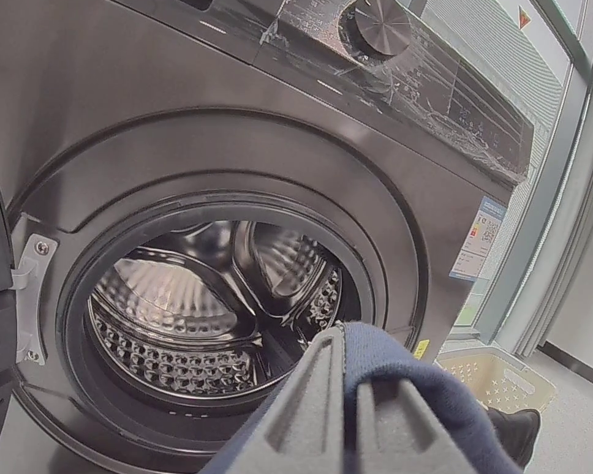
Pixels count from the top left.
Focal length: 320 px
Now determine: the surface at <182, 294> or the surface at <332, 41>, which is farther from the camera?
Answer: the surface at <182, 294>
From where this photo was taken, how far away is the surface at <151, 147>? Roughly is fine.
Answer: 228 millimetres
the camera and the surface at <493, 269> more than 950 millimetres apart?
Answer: yes
